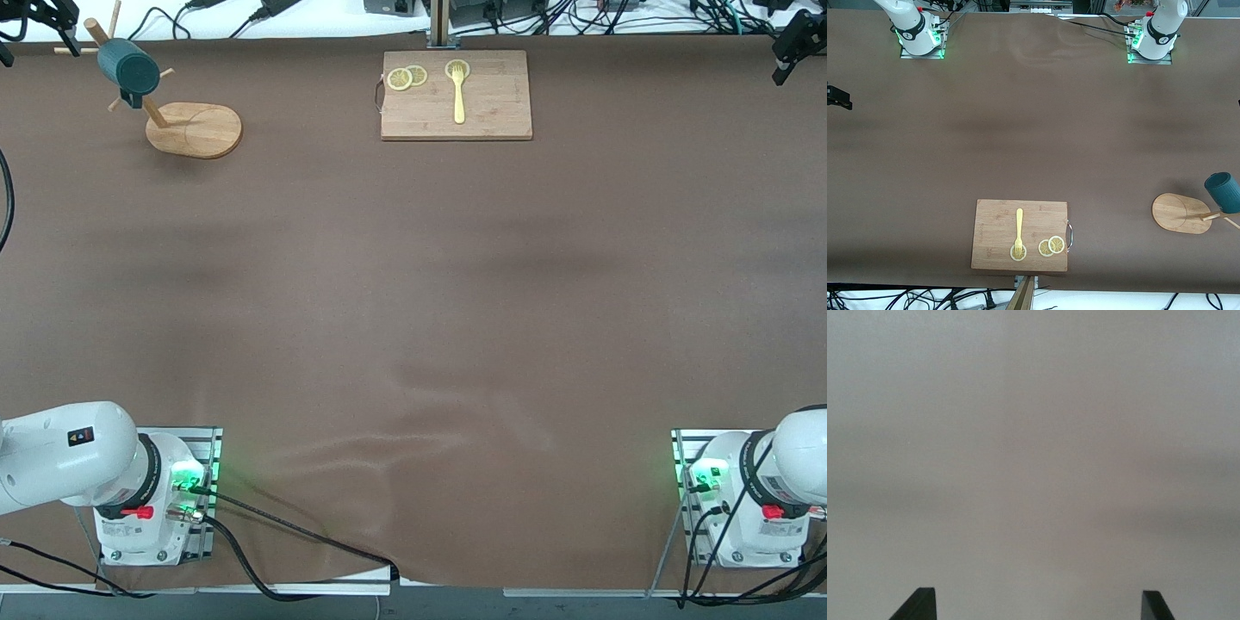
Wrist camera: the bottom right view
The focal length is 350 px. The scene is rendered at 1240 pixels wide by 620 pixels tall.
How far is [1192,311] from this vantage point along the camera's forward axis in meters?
0.44

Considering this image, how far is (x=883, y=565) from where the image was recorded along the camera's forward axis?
0.60 meters

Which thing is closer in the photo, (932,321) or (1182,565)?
(932,321)

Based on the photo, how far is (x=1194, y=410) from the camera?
1.554ft

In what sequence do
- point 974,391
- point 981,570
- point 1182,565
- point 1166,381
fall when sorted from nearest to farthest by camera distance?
point 1166,381 → point 974,391 → point 1182,565 → point 981,570

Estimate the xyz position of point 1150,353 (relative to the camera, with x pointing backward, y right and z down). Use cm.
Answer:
(-46.1, 15.8, -15.0)

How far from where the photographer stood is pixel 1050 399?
49.3 cm

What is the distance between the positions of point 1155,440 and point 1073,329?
19.2cm

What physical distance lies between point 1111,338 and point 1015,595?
429 mm

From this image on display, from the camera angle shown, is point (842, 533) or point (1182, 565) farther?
point (842, 533)

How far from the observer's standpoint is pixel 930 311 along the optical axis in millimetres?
480

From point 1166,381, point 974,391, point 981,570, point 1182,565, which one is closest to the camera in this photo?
point 1166,381

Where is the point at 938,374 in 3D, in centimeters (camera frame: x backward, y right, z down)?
(-50.2, -13.0, -12.7)

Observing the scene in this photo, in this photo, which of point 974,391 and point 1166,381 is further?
point 974,391

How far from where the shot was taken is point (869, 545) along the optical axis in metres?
0.59

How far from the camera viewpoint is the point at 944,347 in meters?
0.49

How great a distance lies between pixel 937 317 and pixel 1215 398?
0.40 meters

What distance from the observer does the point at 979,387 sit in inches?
19.71

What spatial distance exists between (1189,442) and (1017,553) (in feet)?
1.03

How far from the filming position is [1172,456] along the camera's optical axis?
495mm

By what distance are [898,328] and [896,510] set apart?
0.880 feet

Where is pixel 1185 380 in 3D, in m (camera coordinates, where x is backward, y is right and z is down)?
(-0.464, 0.209, -0.116)

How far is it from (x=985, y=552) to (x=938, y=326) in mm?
342
